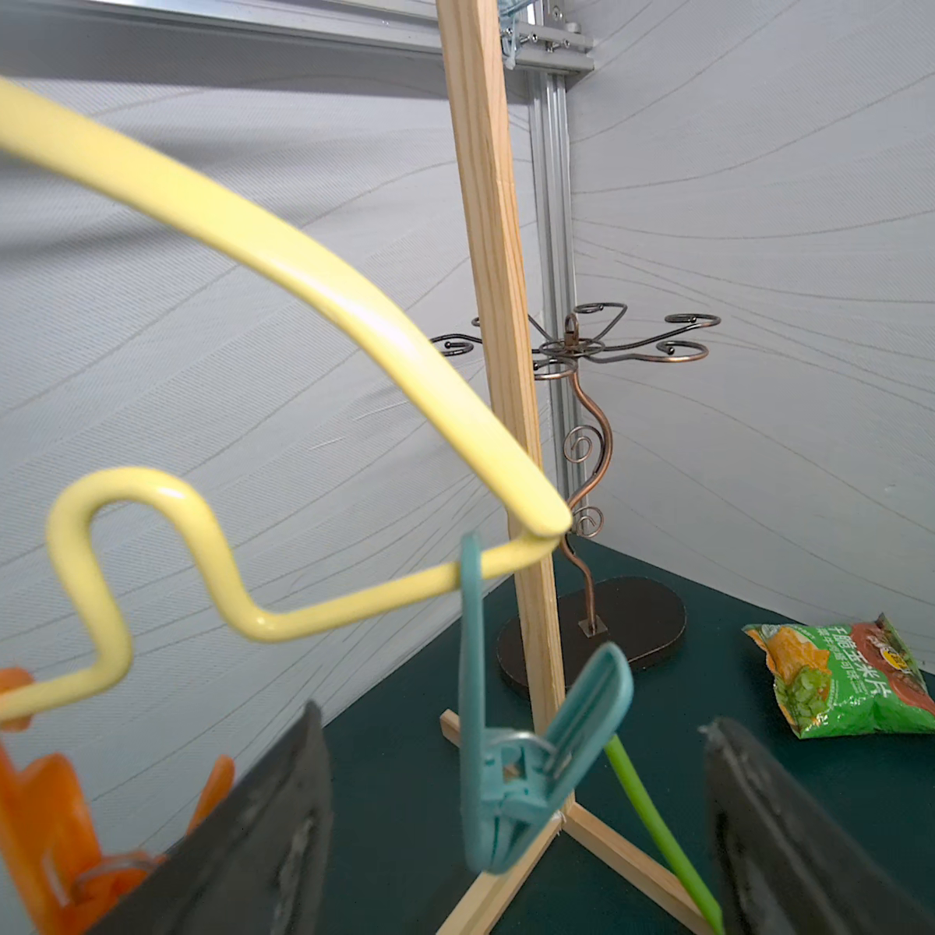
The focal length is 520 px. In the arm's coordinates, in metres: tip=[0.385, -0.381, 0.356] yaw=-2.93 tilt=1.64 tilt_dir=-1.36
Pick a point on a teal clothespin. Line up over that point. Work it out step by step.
Teal clothespin: at (485, 793)
Where the gripper would land: (528, 805)
Error right in the picture ≈ -0.009 m
Error up in the picture ≈ 0.001 m
Picture right, in the arm's axes = (cos(yaw), sin(yaw)) = (cos(-2.93), sin(-2.93)) = (-0.978, -0.210)
Picture up, in the arm's axes = (-sin(yaw), cos(yaw)) = (0.210, -0.978)
Move = error right × picture right + error up × picture up = -0.009 × (-0.978, -0.210) + 0.001 × (0.210, -0.978) = (0.009, 0.001) m
New position = tip + move = (0.385, -0.381) + (0.009, 0.001) = (0.394, -0.380) m
Length of the move = √(0.009² + 0.001²) = 0.009 m
Lined up already (within 0.02 m)? 0.009 < 0.02, so yes
